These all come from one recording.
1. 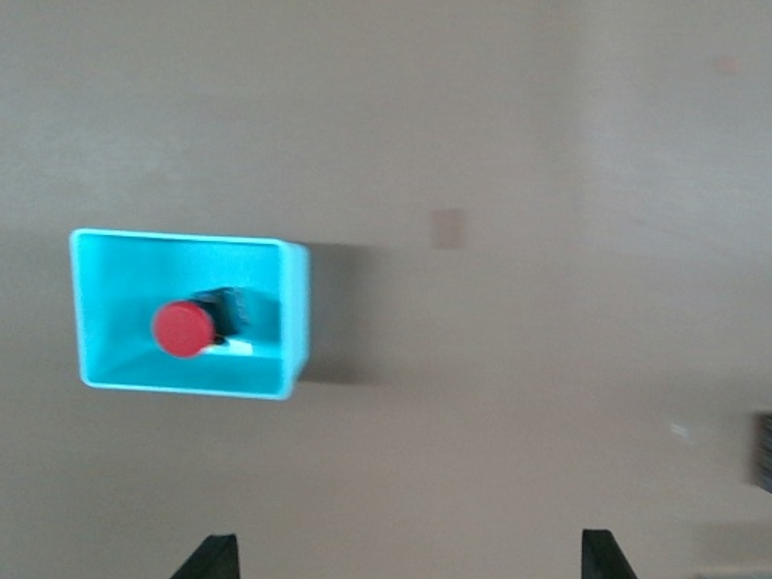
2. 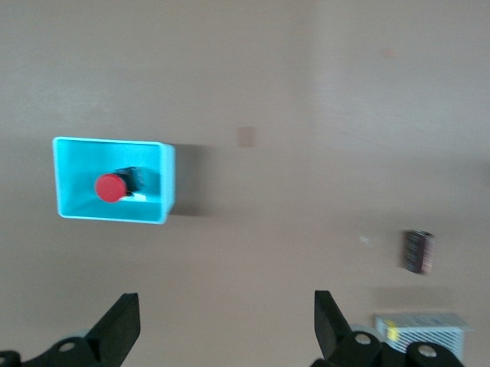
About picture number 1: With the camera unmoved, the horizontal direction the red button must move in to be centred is right.
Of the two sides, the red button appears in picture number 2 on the left.
